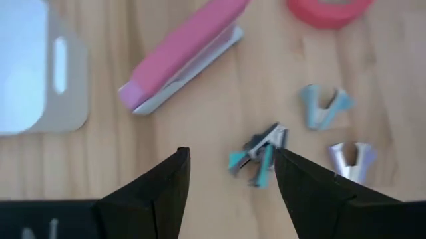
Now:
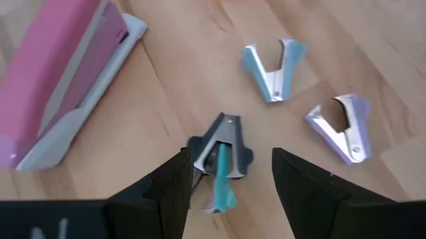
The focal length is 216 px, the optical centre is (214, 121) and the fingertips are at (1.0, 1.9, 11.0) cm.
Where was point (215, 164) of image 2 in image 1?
[261, 156]
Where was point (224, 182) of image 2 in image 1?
[265, 170]
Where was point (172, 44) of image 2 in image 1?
[257, 57]
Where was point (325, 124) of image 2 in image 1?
[340, 157]
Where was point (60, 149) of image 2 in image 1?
[155, 106]
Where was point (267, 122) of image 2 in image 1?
[302, 141]
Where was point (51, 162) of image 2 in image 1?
[145, 112]
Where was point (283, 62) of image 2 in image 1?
[332, 104]
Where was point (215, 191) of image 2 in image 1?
[260, 174]
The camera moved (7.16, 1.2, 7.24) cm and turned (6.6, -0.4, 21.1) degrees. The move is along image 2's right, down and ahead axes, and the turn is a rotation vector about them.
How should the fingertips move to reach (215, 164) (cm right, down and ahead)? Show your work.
In image 1: (261, 156)
Lens distortion: small
Corrected for the turn = (261, 156) rotated by (-6.6, 0.4, -21.1) degrees = (278, 161)
Shift in x = 278 - 215 = 63 px
Pixels from centre = 278 - 214 = 64 px
Depth = (focal length * move right - pixels from centre * move ahead) / shift = (216 * 7.16 - 64 * 7.24) / 63 = (1546.56 - 463.36) / 63 = 1083.2 / 63 = 17.2 cm
Right of the camera = (x - centre x) * depth / focal length = (215 - 214) * 17.2 / 216 = 0.1 cm
Down from the camera = (y - centre y) * depth / focal length = (164 - 121) * 17.2 / 216 = 3.4 cm
Offset = (right, down, depth) - fingertips = (0.1, 3.4, 17.2) - (1.0, 1.9, 11.0) = (-0.9, 1.5, 6.2) cm
Between the fingers? no
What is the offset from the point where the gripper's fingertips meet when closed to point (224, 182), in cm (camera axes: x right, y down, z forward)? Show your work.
In image 1: (265, 170)
Lens distortion: small
Corrected for the turn = (265, 170) rotated by (-6.6, 0.4, -21.1) degrees = (287, 174)
Shift in x = 287 - 224 = 63 px
Pixels from centre = 287 - 214 = 73 px
Depth = (focal length * move right - pixels from centre * move ahead) / shift = (216 * 7.16 - 73 * 7.24) / 63 = (1546.56 - 528.52) / 63 = 1018.04 / 63 = 16.2 cm
Right of the camera = (x - centre x) * depth / focal length = (224 - 214) * 16.2 / 216 = 0.8 cm
Down from the camera = (y - centre y) * depth / focal length = (182 - 121) * 16.2 / 216 = 4.6 cm
Offset = (right, down, depth) - fingertips = (0.8, 4.6, 16.2) - (1.0, 1.9, 11.0) = (-0.2, 2.7, 5.2) cm
Between the fingers? no
